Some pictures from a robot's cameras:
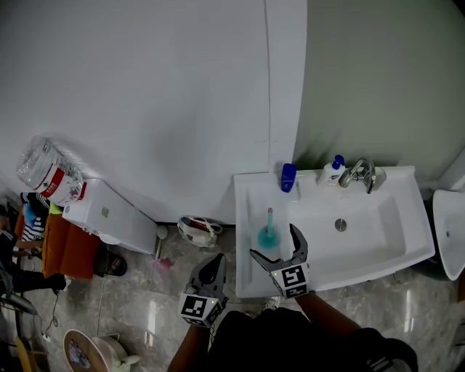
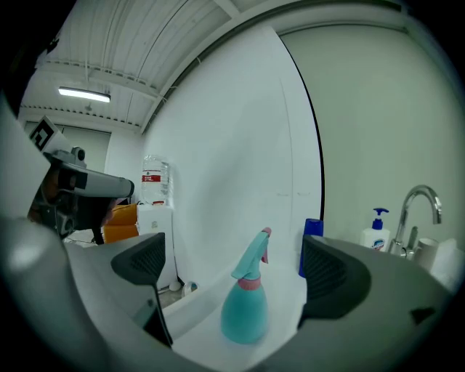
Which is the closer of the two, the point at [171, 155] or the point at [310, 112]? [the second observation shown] point at [310, 112]
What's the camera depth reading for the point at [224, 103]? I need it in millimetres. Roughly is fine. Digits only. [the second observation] 590
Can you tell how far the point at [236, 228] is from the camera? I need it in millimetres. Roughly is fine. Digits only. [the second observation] 476
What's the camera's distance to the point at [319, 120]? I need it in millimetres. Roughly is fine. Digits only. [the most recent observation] 315
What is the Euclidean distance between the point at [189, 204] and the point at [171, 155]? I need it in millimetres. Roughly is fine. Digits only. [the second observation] 593
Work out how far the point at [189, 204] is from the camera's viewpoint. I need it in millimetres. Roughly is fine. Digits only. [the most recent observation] 725
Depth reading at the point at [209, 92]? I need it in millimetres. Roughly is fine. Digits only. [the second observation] 706
